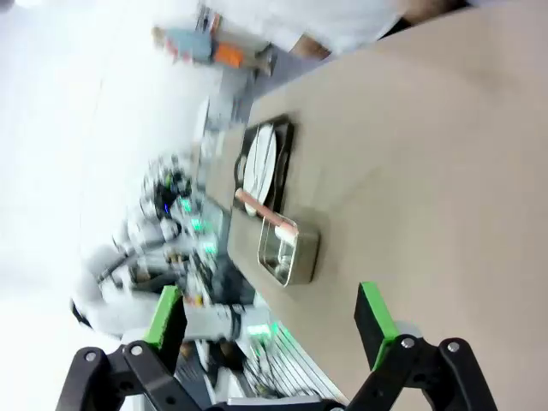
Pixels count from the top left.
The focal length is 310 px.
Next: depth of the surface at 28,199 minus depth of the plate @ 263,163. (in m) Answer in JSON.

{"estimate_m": 3.295}

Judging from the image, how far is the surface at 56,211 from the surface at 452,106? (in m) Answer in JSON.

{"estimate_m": 5.803}

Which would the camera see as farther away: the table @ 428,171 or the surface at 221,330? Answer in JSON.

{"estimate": "surface at 221,330"}

